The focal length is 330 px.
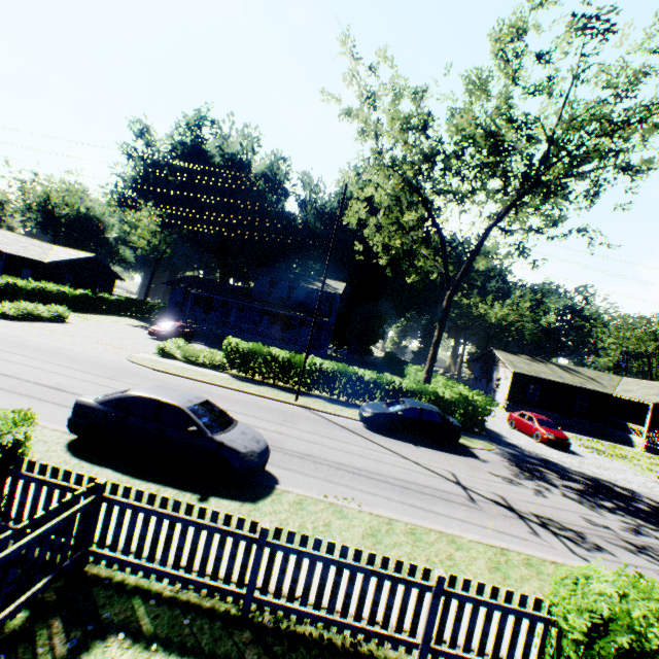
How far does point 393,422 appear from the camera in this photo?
15.7m

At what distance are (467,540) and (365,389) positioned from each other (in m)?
12.7

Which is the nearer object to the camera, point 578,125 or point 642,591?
point 642,591

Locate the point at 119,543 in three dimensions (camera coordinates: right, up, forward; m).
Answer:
(-3.37, -3.44, 5.30)

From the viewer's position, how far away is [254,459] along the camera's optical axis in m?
8.04

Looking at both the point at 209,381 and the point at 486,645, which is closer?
the point at 486,645

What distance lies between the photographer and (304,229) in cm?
6334

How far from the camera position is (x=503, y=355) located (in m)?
38.0

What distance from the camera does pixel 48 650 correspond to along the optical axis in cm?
369

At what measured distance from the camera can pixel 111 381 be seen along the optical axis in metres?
13.9

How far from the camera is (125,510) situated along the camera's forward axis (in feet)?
15.9

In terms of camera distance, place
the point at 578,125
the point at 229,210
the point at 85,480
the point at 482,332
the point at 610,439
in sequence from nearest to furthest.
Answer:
the point at 85,480, the point at 578,125, the point at 610,439, the point at 229,210, the point at 482,332

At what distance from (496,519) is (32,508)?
35.1 feet

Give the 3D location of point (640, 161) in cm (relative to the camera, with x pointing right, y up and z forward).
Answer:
(1832, 990, 1938)

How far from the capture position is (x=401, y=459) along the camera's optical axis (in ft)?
41.4

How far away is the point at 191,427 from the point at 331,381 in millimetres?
13493

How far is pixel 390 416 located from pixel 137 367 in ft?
43.7

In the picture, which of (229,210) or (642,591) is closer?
(642,591)

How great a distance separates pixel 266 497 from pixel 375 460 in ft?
17.5

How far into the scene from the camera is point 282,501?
759 centimetres

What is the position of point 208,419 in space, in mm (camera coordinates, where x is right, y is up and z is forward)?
(-3049, -2271, 8305)

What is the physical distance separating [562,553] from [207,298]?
3981 cm

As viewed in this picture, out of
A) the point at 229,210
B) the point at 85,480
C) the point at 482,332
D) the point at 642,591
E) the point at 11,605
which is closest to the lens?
the point at 11,605
